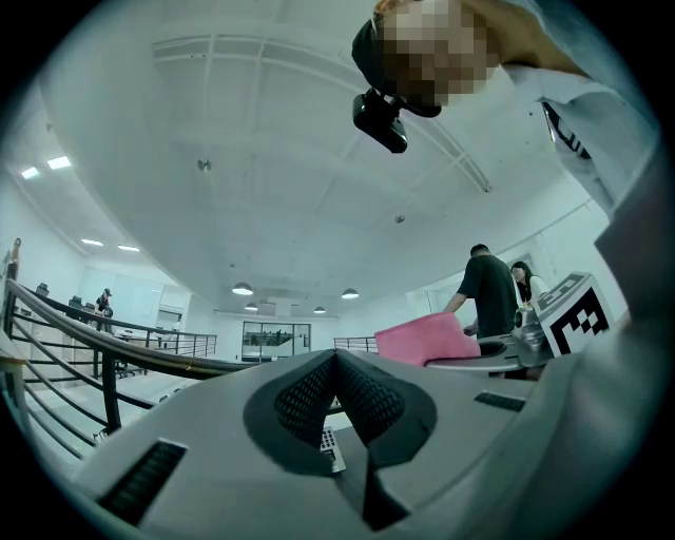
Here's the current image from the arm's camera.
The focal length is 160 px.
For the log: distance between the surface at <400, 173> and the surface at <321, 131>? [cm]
150.3 cm
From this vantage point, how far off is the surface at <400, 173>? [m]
2.456 m
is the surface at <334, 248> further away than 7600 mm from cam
No
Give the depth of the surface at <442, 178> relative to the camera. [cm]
247.3 cm
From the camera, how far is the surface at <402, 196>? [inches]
115.4 in
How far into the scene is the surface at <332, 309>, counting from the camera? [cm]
729.0 cm
